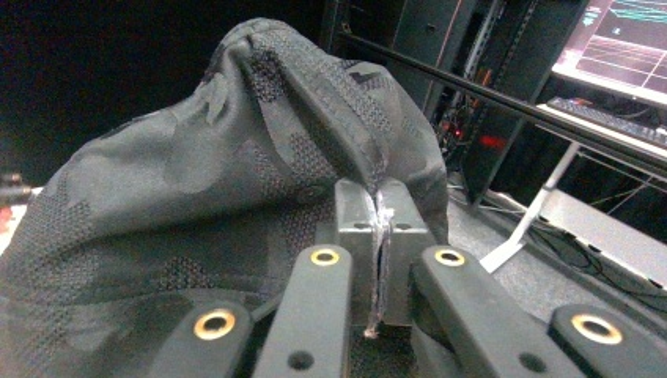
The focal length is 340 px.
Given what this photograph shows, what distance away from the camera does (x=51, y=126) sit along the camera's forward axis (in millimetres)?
1073

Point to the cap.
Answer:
(195, 196)

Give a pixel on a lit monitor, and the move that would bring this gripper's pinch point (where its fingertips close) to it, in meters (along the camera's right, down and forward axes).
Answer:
(622, 40), offset (1.030, -0.540, 1.109)

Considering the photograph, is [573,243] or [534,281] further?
[573,243]

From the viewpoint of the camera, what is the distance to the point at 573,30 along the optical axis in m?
1.31

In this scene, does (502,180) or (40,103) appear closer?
(40,103)

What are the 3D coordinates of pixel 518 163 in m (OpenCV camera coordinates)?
(1.106, -0.153, 2.030)

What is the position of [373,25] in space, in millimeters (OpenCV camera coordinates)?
(178, -710, 1488)

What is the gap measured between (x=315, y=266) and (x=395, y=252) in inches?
0.89

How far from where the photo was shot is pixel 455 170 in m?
2.28

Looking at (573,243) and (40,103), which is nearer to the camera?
(40,103)

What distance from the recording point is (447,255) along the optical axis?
2.99 inches

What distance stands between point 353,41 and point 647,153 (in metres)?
1.06

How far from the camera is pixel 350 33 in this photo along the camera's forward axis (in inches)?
57.14

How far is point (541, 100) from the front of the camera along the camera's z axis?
144.2 cm

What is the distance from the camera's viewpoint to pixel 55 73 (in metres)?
0.99

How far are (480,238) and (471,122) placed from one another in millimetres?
706

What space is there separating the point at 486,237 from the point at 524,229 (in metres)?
0.21

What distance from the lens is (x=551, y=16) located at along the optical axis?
1.49 m
